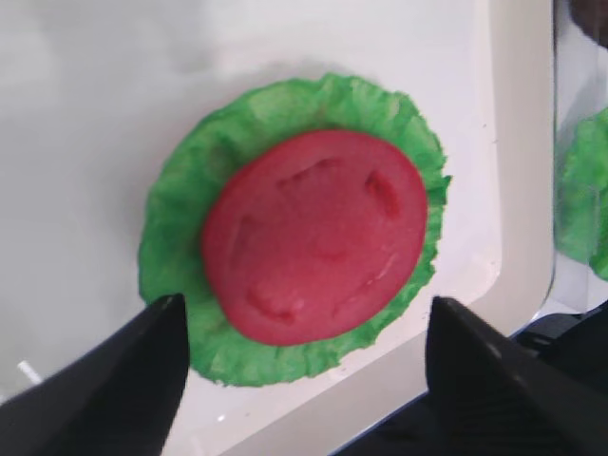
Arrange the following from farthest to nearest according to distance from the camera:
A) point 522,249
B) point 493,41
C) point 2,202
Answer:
point 522,249 → point 493,41 → point 2,202

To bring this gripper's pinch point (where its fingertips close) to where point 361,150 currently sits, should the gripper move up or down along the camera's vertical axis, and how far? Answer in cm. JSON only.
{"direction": "up", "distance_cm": 4.6}

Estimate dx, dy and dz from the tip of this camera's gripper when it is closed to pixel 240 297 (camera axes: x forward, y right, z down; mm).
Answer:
(26, -21, 1)

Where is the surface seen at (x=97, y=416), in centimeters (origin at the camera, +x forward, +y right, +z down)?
(7.3, -3.2, 3.3)

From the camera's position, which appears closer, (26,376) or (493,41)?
(26,376)

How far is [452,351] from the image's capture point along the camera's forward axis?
10.2 centimetres

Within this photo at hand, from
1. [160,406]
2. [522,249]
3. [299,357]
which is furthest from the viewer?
[522,249]

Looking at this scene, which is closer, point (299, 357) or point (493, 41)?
point (299, 357)

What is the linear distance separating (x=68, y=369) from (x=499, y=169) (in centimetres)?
22.3

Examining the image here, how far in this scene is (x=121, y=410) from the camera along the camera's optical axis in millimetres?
82

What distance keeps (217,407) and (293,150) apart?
0.398 feet

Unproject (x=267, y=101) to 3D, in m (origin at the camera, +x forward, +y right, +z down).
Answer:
(0.140, -0.011, -0.032)

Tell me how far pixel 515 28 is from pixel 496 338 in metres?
0.17

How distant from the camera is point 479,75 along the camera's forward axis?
20.7 centimetres

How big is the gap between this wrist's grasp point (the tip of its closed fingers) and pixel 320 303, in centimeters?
4.1

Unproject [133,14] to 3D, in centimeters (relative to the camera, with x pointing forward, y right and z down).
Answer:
(13.5, -4.9, -5.5)

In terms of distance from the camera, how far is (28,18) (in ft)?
0.41

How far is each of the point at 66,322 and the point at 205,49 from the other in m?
0.10

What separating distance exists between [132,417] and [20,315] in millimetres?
86

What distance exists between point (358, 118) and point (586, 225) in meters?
0.18

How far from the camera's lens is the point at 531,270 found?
10.42 inches

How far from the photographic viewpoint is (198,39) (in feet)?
0.48

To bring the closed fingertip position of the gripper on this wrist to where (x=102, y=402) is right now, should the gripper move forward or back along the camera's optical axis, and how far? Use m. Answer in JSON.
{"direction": "back", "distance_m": 0.047}

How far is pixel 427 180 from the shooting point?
179mm

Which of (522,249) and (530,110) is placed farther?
(522,249)

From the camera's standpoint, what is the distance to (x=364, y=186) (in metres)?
0.15

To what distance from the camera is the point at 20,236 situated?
0.464 feet
